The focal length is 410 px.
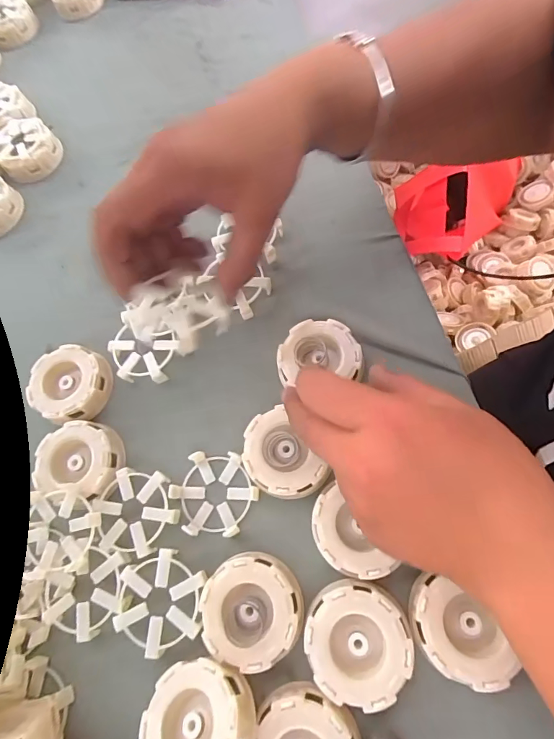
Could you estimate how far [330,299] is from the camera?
331 millimetres

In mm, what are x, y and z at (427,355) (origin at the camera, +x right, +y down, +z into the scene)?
(112, -10, 304)

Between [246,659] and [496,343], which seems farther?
[496,343]

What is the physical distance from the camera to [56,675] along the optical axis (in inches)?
10.31

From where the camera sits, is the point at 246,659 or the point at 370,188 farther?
the point at 370,188

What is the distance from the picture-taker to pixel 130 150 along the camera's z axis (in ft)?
1.356

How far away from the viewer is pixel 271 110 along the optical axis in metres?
0.216

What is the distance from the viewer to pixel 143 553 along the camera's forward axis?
0.269 meters

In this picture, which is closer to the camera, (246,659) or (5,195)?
(246,659)

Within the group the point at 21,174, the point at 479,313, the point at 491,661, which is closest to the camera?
the point at 491,661

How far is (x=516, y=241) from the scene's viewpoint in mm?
804

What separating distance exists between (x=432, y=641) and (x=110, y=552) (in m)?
0.205

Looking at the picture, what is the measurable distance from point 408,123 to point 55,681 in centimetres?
42.2

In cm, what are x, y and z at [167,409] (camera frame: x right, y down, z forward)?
(-8.5, 3.1, 31.7)

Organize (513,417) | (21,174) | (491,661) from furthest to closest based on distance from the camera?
(21,174) > (513,417) > (491,661)

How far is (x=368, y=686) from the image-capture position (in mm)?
227

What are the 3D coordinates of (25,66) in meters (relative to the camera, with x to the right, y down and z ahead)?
(-0.284, -0.342, 0.460)

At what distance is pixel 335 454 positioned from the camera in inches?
7.88

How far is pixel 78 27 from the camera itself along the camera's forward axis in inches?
19.10

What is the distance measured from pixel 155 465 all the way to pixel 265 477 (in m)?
0.088

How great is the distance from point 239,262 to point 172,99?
0.305 m

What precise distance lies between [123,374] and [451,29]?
0.319 meters

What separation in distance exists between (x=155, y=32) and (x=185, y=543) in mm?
545
